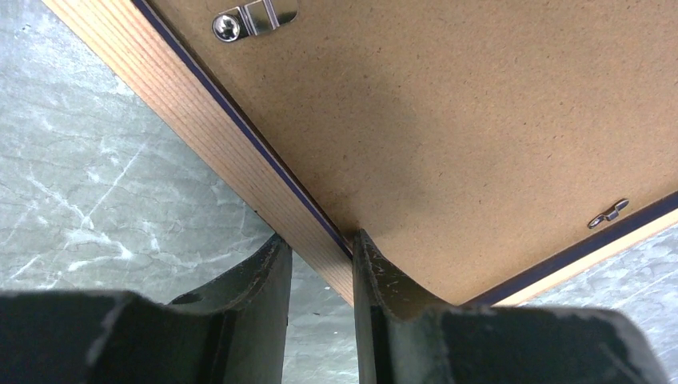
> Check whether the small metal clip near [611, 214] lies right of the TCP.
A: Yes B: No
A
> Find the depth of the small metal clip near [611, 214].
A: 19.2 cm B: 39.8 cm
A
